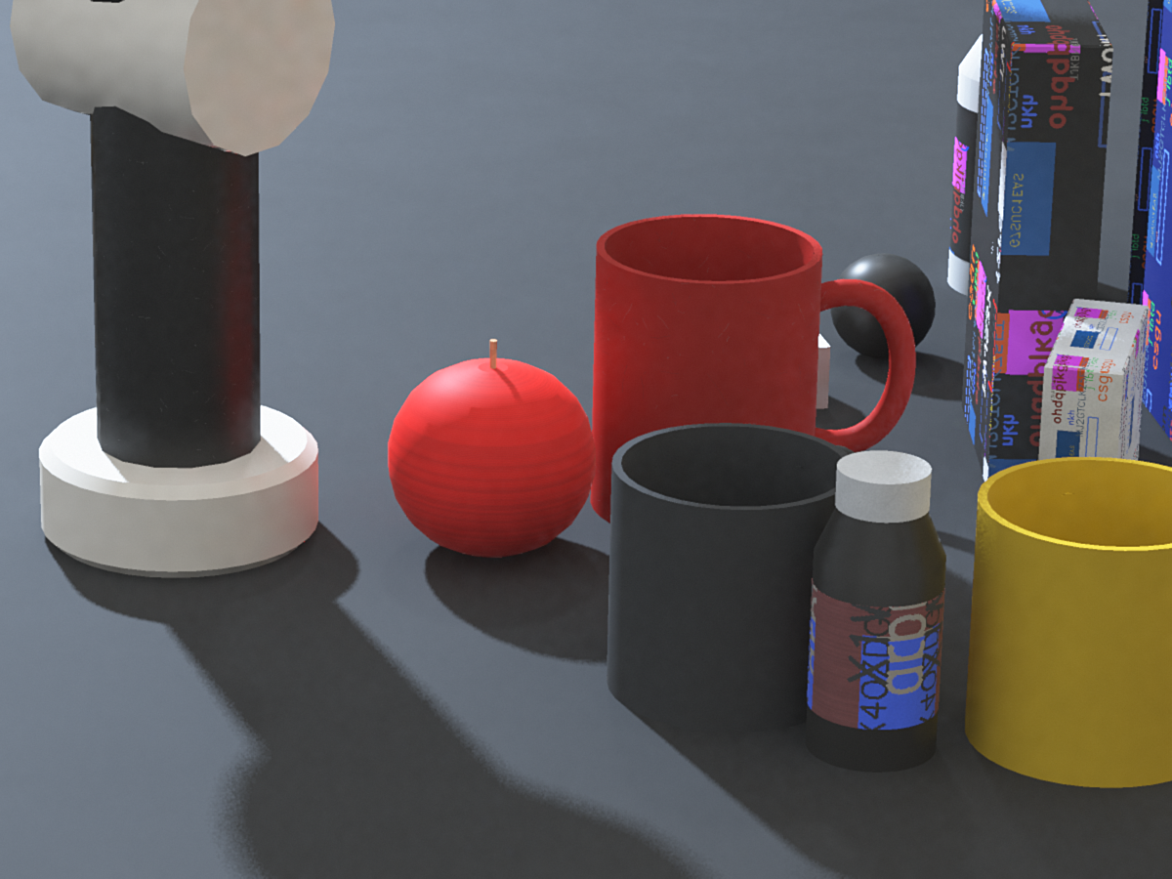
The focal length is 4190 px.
Input: Which sits further from the lens, pixel (193, 323) or the ball at (899, 285)? Use a full sentence.
Output: Between the ball at (899, 285) and pixel (193, 323), the more distant from the lens is the ball at (899, 285).
Input: I want to know how far the bottle at (876, 618) is from the camera. Roughly is fine. Use a full sentence.
Output: The z-distance from the camera to the bottle at (876, 618) is 1.3 meters.
Input: What distance separates the mug at (723, 333) from the camera? Roughly is fine. Use a full sentence.
Output: As far as I can tell, the mug at (723, 333) is 1.5 meters from the camera.
Input: How far is pixel (18, 86) from where the picture was taken? Roughly is fine. Use a full sentence.
Output: The camera is separated from pixel (18, 86) by 2.1 meters.
